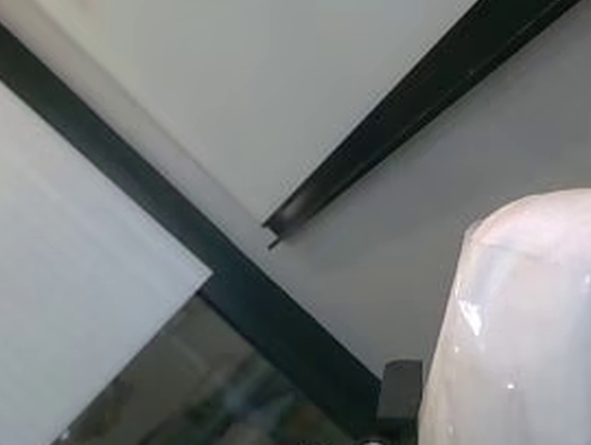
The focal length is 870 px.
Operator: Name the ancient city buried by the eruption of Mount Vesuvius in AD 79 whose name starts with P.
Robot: Pompeii
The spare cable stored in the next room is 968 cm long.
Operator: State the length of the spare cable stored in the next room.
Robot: 968 cm
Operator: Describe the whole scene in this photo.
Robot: Pale, flat panels and long dark strips cross the view at an angle, with a dark, blurry area at the lower left. A glossy, whitish-pink shape with a rounded top fills the lower right, next to a small dark block.
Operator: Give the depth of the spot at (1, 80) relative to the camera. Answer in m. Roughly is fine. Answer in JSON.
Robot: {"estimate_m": 2.3}
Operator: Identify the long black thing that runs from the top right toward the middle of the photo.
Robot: It looks like a black channel or rail with an open end.
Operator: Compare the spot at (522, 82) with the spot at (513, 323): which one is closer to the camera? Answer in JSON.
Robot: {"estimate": "spot at (513, 323)"}
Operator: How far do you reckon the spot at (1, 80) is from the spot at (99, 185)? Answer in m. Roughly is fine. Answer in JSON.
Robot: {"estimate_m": 0.4}
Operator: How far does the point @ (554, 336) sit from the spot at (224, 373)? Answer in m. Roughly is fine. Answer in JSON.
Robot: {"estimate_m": 2.4}
